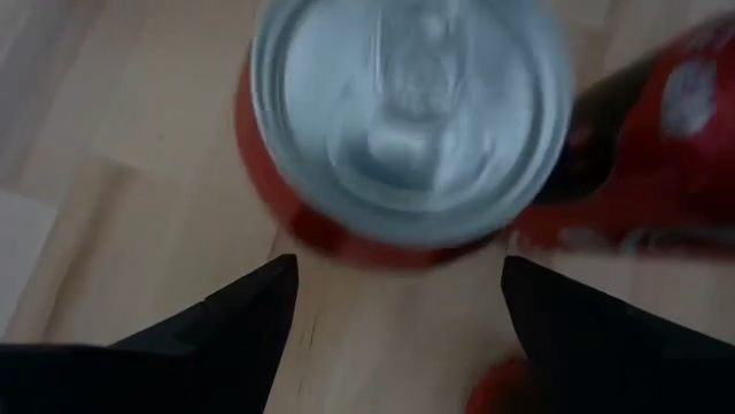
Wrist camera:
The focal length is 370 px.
Measured from the fingertips in the gripper frame, the red aluminium cola can at pixel (636,197) lies 2.4 in right, 1.0 in up and 0.1 in back.
